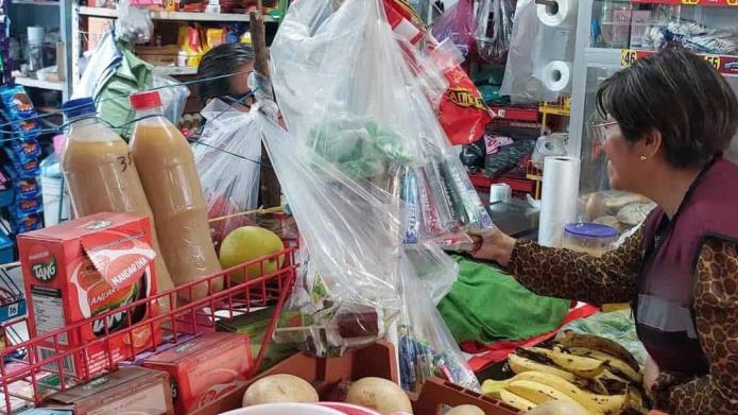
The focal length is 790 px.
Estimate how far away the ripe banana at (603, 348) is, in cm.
223.4
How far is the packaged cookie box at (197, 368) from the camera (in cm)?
117.9
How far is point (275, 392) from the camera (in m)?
1.141
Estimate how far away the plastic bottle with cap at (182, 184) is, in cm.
130.8
